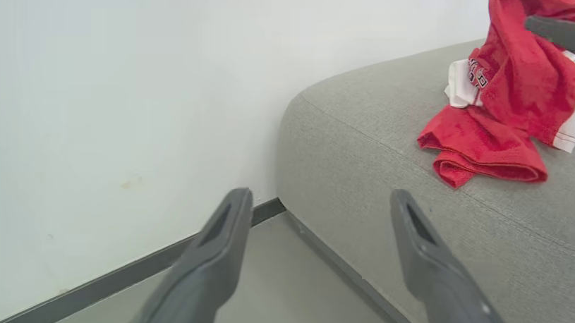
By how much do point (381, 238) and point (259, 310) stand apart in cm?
28.3

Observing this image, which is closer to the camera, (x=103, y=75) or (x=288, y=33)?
(x=103, y=75)

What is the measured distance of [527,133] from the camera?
401 mm

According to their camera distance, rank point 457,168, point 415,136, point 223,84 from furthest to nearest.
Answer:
point 223,84
point 415,136
point 457,168

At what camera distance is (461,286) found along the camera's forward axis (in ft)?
0.272

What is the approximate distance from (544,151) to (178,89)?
515mm

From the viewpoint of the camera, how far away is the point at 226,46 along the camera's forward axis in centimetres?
56.9

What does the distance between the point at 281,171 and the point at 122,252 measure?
1.040ft

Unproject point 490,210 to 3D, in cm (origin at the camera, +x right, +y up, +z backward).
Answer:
(22.2, -5.3, -35.4)

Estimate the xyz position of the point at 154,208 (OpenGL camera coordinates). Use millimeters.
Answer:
(-232, -84, -624)

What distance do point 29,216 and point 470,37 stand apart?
1076 millimetres

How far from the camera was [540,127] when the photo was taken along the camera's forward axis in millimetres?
396

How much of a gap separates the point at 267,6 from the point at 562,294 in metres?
0.558

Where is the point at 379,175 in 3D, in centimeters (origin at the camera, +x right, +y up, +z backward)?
(12.3, -1.8, -45.1)

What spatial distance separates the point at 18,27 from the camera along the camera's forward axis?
41.7cm

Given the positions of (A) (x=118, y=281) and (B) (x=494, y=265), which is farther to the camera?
(A) (x=118, y=281)

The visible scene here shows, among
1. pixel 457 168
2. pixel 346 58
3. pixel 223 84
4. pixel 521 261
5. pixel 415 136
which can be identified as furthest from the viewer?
pixel 346 58

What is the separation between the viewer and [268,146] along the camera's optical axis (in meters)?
0.712

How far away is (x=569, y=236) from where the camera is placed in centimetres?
31.3

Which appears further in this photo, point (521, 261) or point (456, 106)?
point (456, 106)

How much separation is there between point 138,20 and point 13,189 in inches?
11.13

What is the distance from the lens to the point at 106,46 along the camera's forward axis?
0.476 meters

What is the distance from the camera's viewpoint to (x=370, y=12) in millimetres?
708
